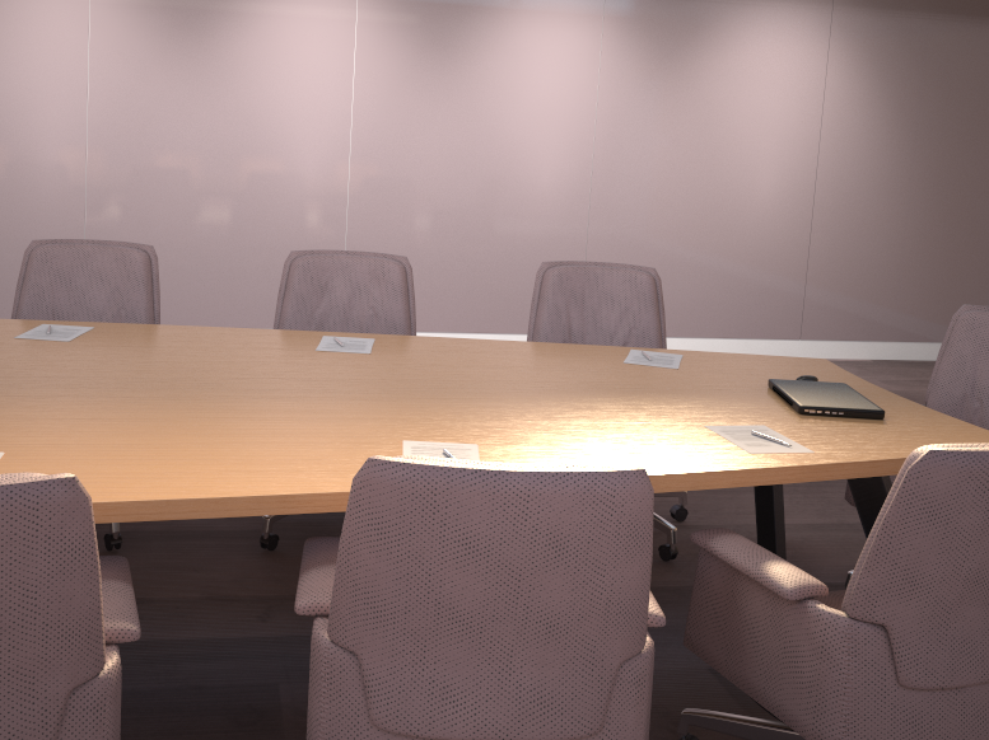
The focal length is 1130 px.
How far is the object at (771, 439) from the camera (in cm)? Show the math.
Opposite edges: (751, 431), (791, 445)
Physical size ≈ 10.3 cm
Apparent size = √((791 − 751)² + (445 − 431)²) = 42 px
Depth = focal length × physical size / apparent size = 1130 × 10.3 / 42 = 277.1 cm
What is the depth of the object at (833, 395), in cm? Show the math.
Opposite edges: (769, 380), (884, 417)
Physical size ≈ 33.8 cm
Apparent size = √((884 − 769)² + (417 − 380)²) = 121 px
Depth = focal length × physical size / apparent size = 1130 × 33.8 / 121 = 315.7 cm
